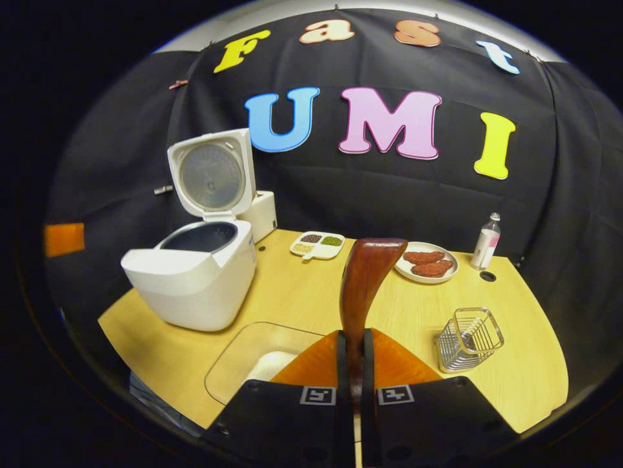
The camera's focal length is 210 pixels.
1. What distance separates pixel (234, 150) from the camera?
approx. 41.0 centimeters
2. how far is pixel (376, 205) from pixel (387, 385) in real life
approx. 74.0 centimeters
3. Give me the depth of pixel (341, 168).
approx. 73.1 centimeters
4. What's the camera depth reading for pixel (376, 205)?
approx. 74.4 centimeters
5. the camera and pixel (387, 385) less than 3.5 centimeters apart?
nope
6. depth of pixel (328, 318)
approx. 38.5 centimeters
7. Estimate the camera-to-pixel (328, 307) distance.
approx. 41.5 centimeters
